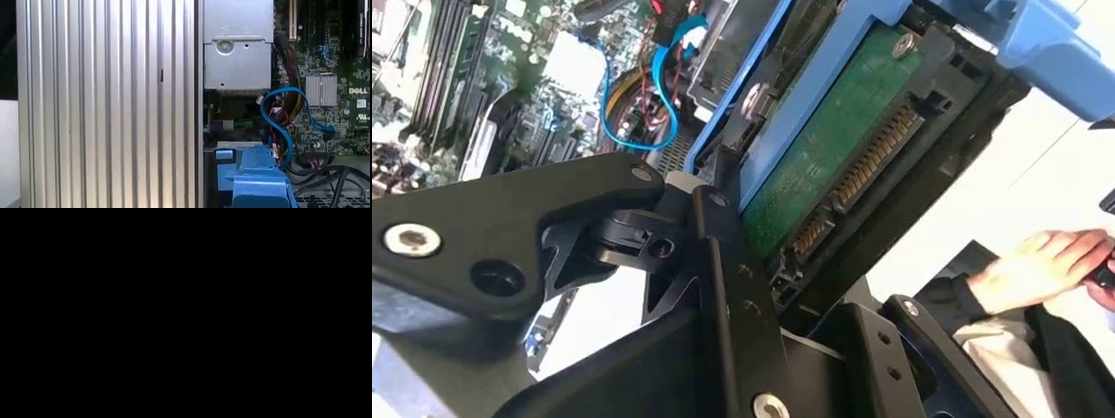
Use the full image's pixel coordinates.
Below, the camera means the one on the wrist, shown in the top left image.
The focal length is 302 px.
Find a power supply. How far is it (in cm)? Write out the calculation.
Position in the image: (239, 8)
Endpoints: (203, 15), (272, 15)
Size in the image = 272 − 203 = 69 px
Actual size ≈ 6.4 cm
Distance from the camera = focal length × actual size ÷ size in the image = 302 × 6.4 ÷ 69 = 28.0 cm
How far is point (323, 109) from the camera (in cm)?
42.4
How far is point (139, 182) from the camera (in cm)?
44.8
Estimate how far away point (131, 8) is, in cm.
43.9
